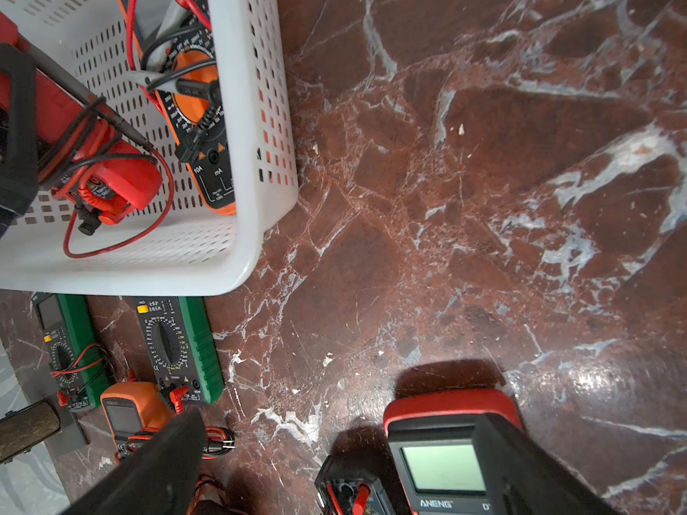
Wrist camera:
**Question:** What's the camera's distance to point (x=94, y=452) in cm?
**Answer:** 47.7cm.

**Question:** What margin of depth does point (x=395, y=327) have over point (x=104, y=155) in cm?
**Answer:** 5.2cm.

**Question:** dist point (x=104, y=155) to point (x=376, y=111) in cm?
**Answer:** 17.4cm.

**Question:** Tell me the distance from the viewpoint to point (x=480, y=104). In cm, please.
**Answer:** 17.7cm.

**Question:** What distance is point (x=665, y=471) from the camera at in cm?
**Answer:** 17.5cm.

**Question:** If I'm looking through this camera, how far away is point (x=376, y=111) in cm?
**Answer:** 20.1cm.

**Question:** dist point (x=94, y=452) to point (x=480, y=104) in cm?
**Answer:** 70.7cm.

